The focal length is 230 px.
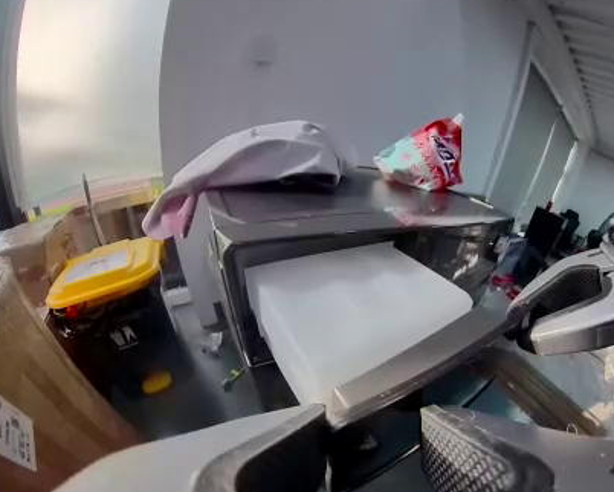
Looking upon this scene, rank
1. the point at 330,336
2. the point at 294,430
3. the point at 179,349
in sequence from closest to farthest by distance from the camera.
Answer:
the point at 294,430 → the point at 330,336 → the point at 179,349

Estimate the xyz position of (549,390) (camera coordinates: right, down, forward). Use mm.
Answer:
(1444, 843, 717)

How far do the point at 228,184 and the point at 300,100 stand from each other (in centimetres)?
83.7

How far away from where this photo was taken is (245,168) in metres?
0.326

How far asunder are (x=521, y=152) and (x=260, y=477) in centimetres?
338.0

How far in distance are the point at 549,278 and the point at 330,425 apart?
0.739ft

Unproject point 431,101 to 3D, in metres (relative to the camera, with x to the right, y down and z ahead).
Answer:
(0.676, -0.903, 1.174)

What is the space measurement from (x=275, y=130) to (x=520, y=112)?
2.876 meters

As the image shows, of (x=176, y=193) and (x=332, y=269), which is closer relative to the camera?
(x=332, y=269)

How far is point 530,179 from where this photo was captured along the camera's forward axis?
2.339 meters

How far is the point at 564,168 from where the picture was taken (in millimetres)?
2735

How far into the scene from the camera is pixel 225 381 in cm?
89.6

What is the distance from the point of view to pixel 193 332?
115.1cm

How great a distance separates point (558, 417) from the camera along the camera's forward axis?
547 millimetres

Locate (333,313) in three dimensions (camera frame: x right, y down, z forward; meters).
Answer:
(0.018, 0.049, 0.160)

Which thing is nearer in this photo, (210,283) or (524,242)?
(210,283)

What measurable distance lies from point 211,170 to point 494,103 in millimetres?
2137

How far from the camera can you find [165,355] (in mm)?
822

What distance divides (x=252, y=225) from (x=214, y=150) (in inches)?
7.88

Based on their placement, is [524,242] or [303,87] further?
[524,242]

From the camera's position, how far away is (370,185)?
1.448ft

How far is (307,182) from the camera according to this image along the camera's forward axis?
1.192ft

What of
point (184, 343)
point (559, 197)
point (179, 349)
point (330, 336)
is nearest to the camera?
point (330, 336)
